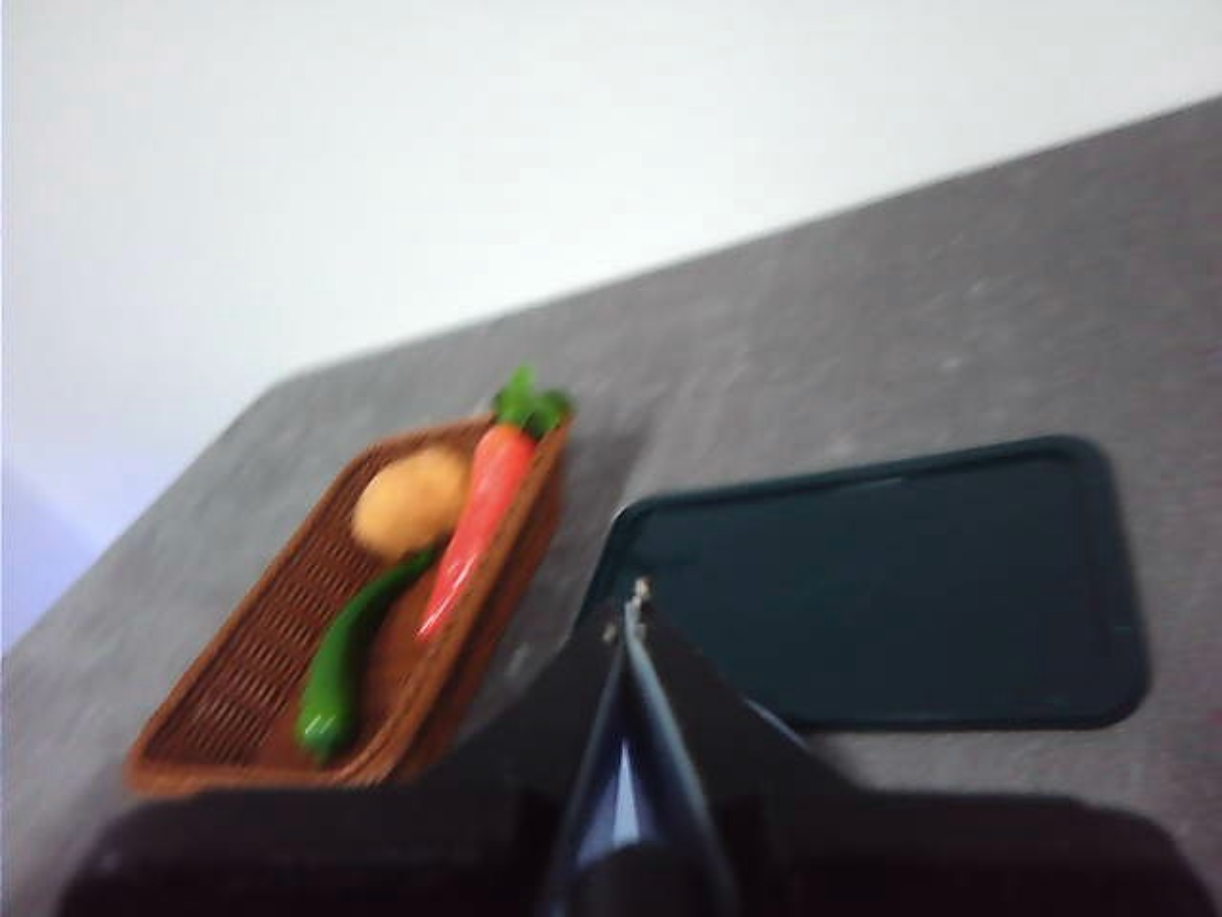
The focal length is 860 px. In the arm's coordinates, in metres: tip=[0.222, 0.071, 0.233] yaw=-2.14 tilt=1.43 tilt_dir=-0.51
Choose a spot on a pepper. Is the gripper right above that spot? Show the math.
Pepper: at (329, 717)
Going straight down, the gripper lands: below the image
Offset right in the image ≈ -0.239 m
Offset up in the image ≈ 0.232 m
Image right, in the arm's axes = (cos(yaw), sin(yaw)) = (cos(-2.14), sin(-2.14)) = (-0.539, -0.842)
Image up, in the arm's axes = (-sin(yaw), cos(yaw)) = (0.842, -0.539)
Move = offset right * image right + offset up * image up = -0.239 * (-0.539, -0.842) + 0.232 * (0.842, -0.539) = (0.324, 0.076) m
Goal = tip + move = (0.222, 0.071) + (0.324, 0.076) = (0.546, 0.147) m
Length of the move = sqrt(0.324^2 + 0.076^2) = 0.333 m
Lined up (within 0.02 m)? 0.333 >= 0.02, so no
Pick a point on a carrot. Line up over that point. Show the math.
Carrot: at (527, 415)
Going straight down, the gripper lands: below the image
Offset right in the image ≈ -0.116 m
Offset up in the image ≈ 0.385 m
Image right, in the arm's axes = (cos(yaw), sin(yaw)) = (cos(-2.14), sin(-2.14)) = (-0.539, -0.842)
Image up, in the arm's axes = (-sin(yaw), cos(yaw)) = (0.842, -0.539)
Move = offset right * image right + offset up * image up = -0.116 * (-0.539, -0.842) + 0.385 * (0.842, -0.539) = (0.387, -0.110) m
Goal = tip + move = (0.222, 0.071) + (0.387, -0.110) = (0.609, -0.039) m
Length of the move = sqrt(0.387^2 + (-0.110)^2) = 0.402 m
Lined up already (within 0.02 m)? 0.402 >= 0.02, so no
